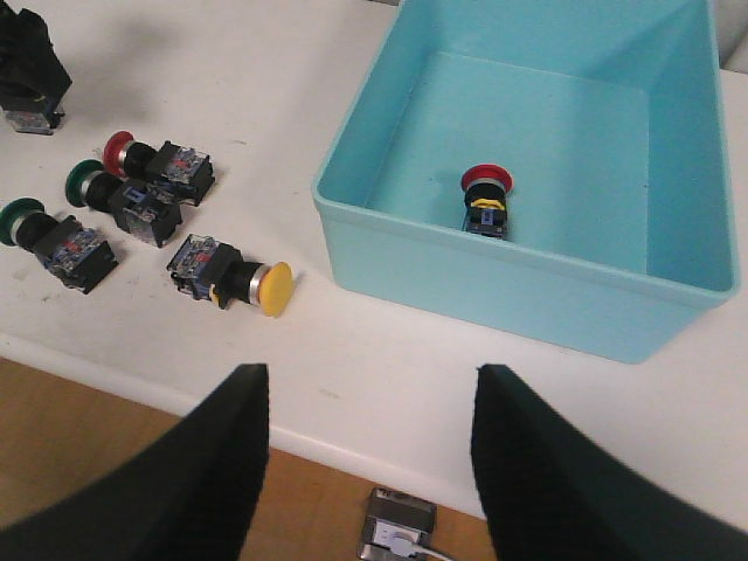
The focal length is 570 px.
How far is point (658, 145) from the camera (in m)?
0.484
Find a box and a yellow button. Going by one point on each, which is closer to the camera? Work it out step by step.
Box: pixel (588, 96), depth ≈ 54.5 cm
Yellow button: pixel (276, 285), depth ≈ 39.1 cm
Comparison: 39.1 < 54.5
Closer: yellow button
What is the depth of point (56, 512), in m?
0.065
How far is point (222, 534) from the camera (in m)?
0.088
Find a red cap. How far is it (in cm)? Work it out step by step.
Location: (494, 172)
Edge pixels: (463, 175), (512, 179)
Size in the image = √((512 - 463)² + (179 - 175)²) = 49 px
Actual size ≈ 3.7 cm
Distance = focal length · actual size / size in the image = 570 · 3.7 / 49 = 43.0 cm
